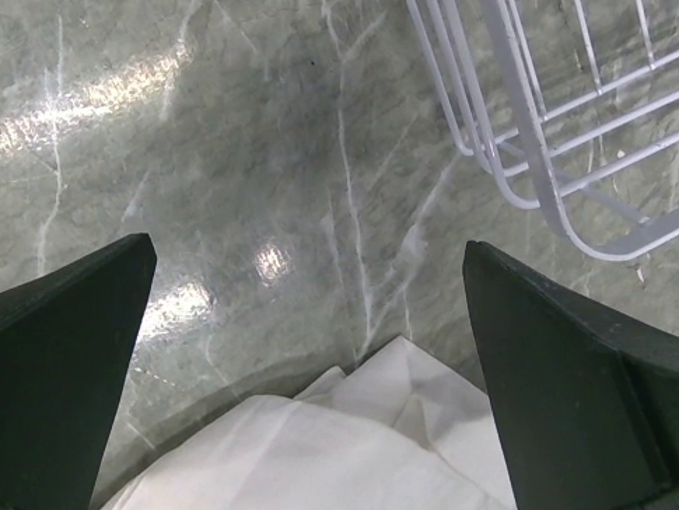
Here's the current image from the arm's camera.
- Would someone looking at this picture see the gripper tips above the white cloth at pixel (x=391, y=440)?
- Yes.
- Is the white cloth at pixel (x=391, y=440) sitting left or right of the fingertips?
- Right.
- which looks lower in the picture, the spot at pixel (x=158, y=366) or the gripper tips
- The spot at pixel (x=158, y=366).
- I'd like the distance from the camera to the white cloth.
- About 23.3 cm.
